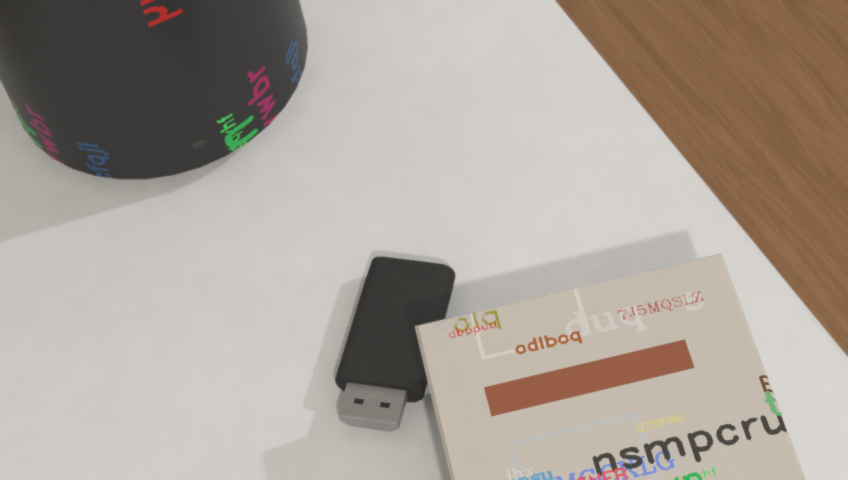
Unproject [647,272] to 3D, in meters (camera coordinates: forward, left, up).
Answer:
(0.398, -0.049, -0.007)

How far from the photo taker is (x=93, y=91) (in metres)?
0.435

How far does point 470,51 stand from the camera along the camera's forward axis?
1.578ft

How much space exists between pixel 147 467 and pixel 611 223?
12.4 cm

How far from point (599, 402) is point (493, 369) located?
2.4 cm

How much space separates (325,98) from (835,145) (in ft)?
3.352

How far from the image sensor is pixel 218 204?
46.2cm

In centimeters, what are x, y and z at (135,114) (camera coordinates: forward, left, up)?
(44.1, 6.9, 3.0)

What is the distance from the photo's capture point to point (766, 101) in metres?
1.472

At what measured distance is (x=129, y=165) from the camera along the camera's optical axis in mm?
457

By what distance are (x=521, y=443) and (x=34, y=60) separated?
0.149 meters

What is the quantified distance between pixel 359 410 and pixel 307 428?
0.014 metres

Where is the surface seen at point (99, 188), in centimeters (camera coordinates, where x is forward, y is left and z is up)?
(47.0, 8.3, 1.3)

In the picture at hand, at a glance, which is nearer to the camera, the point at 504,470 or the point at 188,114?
the point at 504,470

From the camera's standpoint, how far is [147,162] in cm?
45.6

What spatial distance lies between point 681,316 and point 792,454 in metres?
0.040

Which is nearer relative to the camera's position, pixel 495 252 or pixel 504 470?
pixel 504 470

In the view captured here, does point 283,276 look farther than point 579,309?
Yes

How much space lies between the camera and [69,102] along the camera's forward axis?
44.0cm

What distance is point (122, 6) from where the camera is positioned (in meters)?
0.413

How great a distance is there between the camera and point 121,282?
1.480 feet
